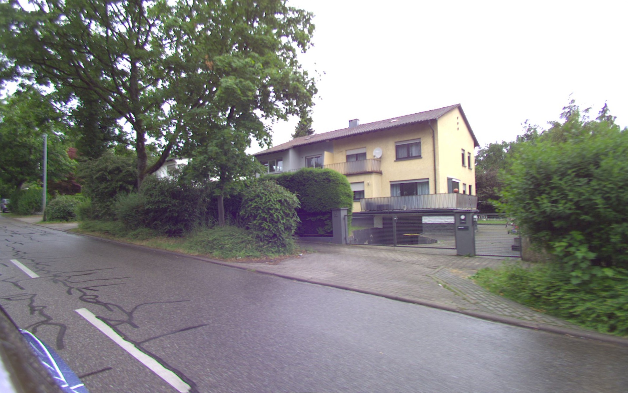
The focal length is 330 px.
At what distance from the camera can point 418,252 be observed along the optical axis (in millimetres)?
10299

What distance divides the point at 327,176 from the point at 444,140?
48.0ft

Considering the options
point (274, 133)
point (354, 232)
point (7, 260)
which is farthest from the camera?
point (274, 133)

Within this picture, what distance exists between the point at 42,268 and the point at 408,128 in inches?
864

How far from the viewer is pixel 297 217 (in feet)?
33.5

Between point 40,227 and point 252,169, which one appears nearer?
point 252,169

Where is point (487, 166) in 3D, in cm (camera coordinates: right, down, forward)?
(3008, -471, 5508)

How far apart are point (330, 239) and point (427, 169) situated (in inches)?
524

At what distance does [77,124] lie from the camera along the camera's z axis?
19603mm

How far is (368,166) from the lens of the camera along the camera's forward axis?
2415 cm

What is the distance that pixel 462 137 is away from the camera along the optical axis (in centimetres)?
2745

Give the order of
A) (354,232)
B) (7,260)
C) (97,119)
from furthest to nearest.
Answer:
1. (97,119)
2. (354,232)
3. (7,260)

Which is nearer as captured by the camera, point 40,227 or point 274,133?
point 274,133

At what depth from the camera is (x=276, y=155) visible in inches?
1194

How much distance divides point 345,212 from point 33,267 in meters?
9.09

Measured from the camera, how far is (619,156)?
468 centimetres

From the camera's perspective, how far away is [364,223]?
11.5 metres

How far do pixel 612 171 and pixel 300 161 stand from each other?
26133mm

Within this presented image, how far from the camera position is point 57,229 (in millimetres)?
20052

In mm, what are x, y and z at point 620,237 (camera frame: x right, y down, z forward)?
(4354, 578, 4563)

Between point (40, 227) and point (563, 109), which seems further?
point (563, 109)

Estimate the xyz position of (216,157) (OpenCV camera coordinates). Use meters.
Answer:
(-2.80, -1.11, 9.85)

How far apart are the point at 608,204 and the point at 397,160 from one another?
1999 cm
